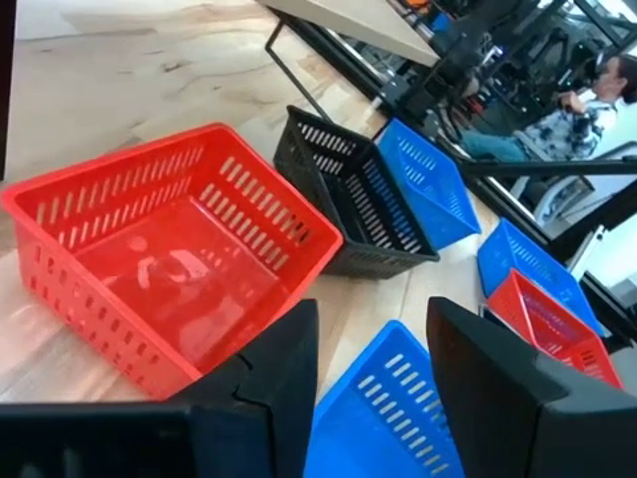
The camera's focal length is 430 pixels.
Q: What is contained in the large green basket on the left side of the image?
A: The large basket on the left is red rather than green, and it appears to be empty.
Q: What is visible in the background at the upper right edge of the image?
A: A seated person wearing a patterned top is visible there.
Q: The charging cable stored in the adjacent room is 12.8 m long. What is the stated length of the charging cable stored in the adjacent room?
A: The charging cable is stated to be 12.8 m long.
Q: Which would the camera see as farther away: the surface at x=389, y=35 or the red basket @ x=171, y=259? Tell me briefly.
A: Looks like the surface at x=389, y=35.
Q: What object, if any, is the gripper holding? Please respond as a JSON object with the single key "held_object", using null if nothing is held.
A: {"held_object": null}
Q: Which object has the greater depth, the surface at x=191, y=140 or the surface at x=465, y=412? Tell me briefly.
A: Farther: the surface at x=191, y=140
